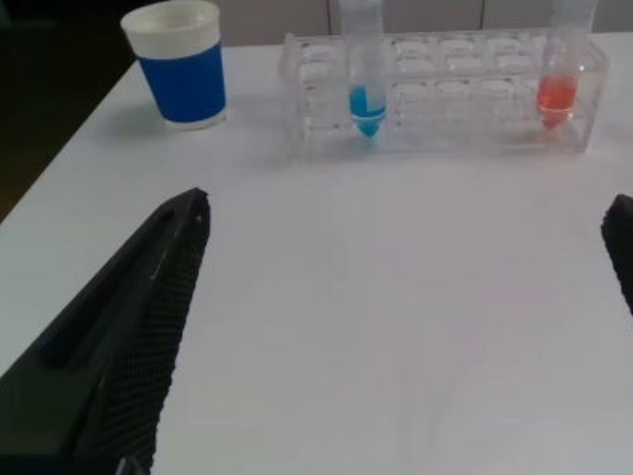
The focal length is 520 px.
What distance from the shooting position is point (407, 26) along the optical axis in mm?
1325

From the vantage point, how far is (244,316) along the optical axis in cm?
30.7

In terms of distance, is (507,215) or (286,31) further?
(286,31)

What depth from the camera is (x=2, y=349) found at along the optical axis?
0.31 meters

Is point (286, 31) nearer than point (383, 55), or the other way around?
point (383, 55)

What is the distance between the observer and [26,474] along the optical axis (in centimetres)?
6.2

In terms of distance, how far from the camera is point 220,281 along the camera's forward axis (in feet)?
1.08

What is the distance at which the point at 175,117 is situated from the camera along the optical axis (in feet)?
1.53

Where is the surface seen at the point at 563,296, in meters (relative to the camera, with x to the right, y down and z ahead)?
(0.145, 0.034, 0.293)

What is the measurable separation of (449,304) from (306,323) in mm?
83

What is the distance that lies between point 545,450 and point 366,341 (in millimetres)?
103

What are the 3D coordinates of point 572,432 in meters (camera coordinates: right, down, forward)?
(0.120, 0.091, 0.234)

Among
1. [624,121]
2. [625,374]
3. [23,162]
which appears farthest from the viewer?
[23,162]

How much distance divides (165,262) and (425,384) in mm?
198

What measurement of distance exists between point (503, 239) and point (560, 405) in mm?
119

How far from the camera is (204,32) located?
1.369ft

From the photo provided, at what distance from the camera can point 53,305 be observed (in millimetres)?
330
